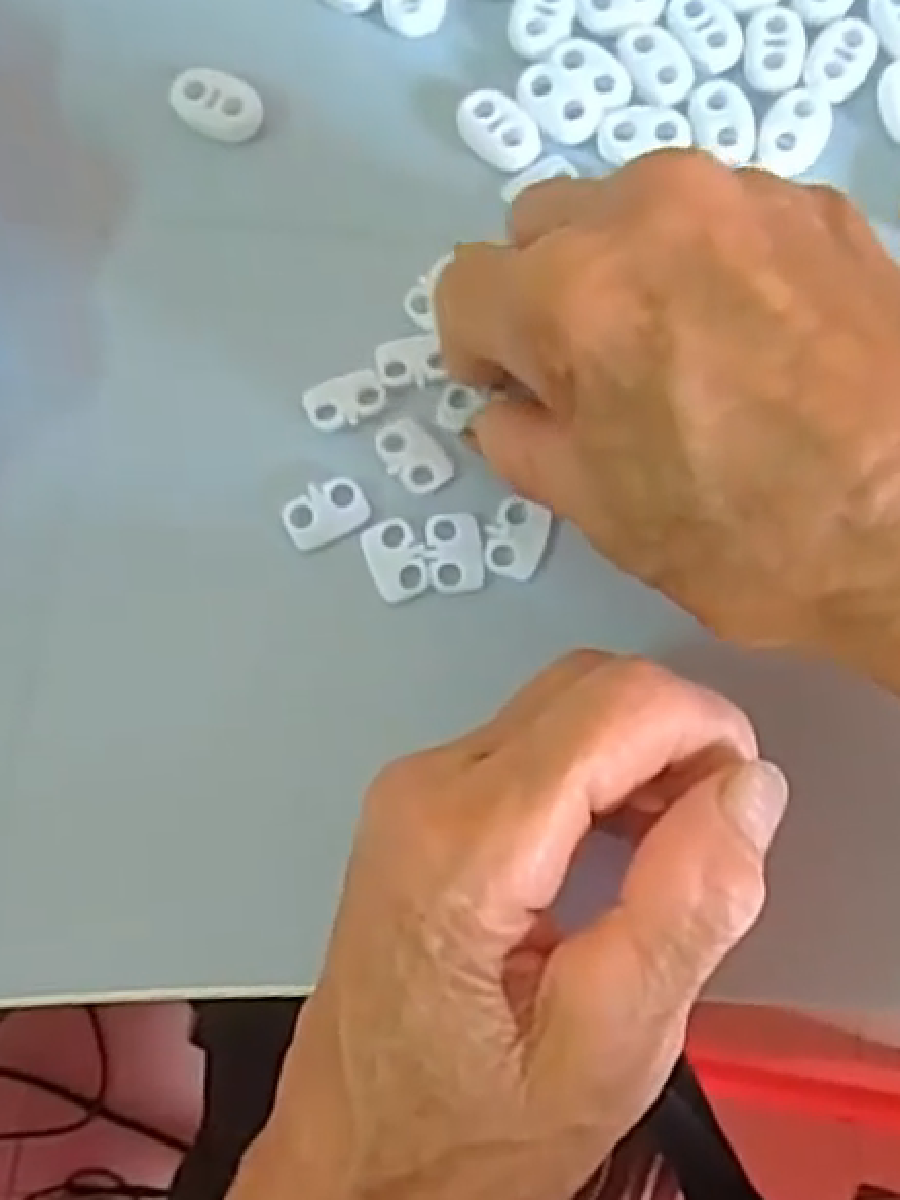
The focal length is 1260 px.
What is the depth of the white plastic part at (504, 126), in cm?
30.1
